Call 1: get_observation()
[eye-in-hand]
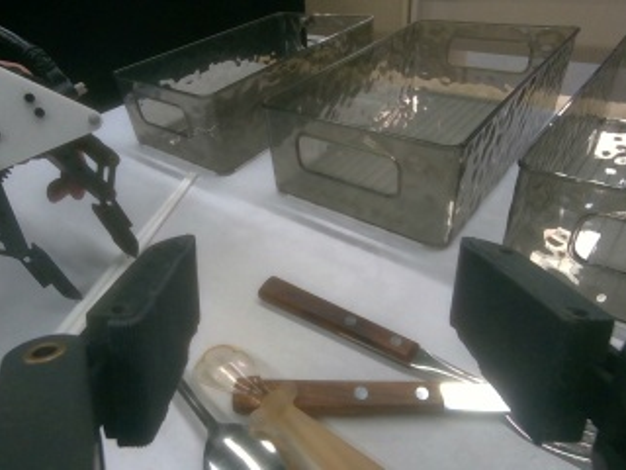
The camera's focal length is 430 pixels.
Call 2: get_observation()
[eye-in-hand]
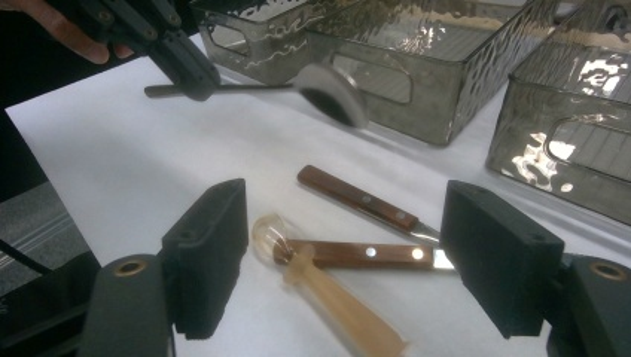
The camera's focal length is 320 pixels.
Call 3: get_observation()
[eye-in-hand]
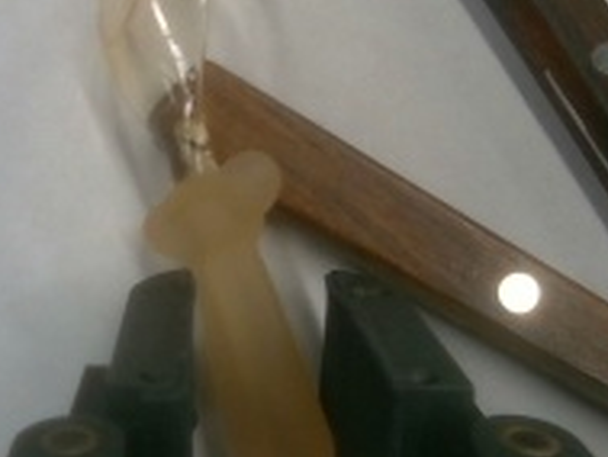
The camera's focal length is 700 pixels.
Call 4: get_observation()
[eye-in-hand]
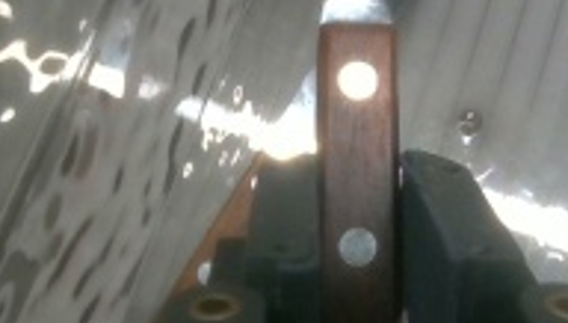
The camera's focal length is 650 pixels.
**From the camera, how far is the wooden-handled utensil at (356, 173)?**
Around 3.4 inches

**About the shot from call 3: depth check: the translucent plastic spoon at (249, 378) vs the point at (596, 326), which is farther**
The point at (596, 326)

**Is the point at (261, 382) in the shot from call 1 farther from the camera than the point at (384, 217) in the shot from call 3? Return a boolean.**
True

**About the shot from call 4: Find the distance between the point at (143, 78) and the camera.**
Around 5.7 inches

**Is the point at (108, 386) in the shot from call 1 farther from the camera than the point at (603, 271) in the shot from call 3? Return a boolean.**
False

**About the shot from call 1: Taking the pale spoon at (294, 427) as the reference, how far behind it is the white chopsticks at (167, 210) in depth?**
Around 6.6 inches

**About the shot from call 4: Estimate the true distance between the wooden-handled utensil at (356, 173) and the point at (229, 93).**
Around 4.4 inches

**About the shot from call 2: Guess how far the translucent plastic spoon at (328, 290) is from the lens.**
Around 7.1 inches

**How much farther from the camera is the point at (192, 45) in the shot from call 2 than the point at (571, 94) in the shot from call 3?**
3.0 inches

